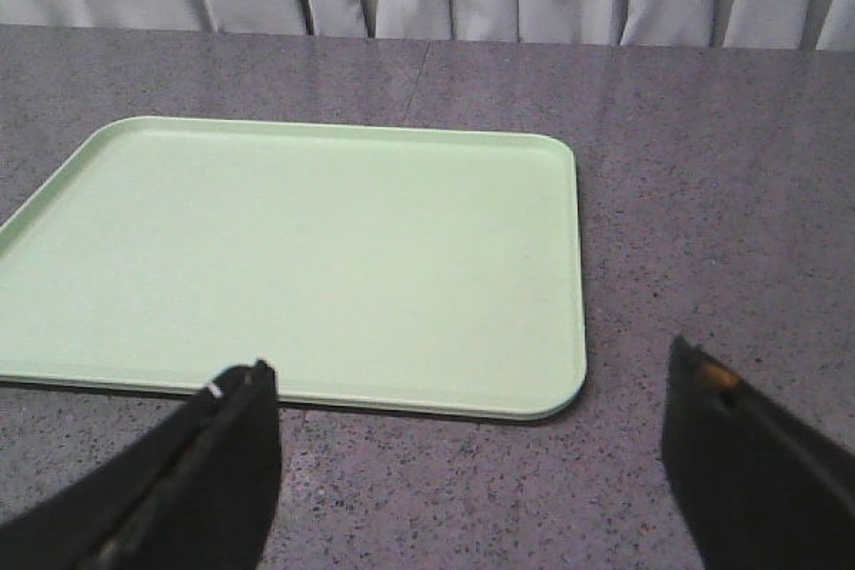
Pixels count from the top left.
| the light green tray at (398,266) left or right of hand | Left. |
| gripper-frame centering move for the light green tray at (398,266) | Left 40 millimetres; down 113 millimetres. |
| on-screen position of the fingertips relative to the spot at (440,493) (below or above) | Above. |
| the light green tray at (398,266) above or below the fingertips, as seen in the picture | Above. |
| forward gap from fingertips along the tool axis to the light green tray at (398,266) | 306 millimetres. |
